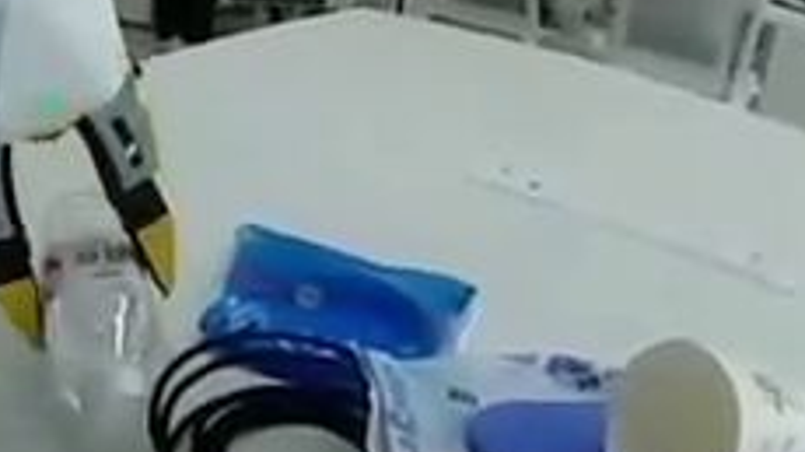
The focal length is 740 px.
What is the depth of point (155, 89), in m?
0.74
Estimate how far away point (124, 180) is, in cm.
31.7
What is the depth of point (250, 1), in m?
2.91
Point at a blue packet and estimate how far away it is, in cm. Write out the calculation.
Pixel: (292, 285)
Edge pixels: (226, 279), (470, 309)
Size in the image = √((470 − 226)² + (309 − 279)²) = 246 px
Actual size ≈ 12.9 cm
Depth = focal length × actual size / size in the image = 740 × 12.9 / 246 = 38.8 cm
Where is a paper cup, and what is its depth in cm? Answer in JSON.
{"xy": [705, 432], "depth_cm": 25.9}
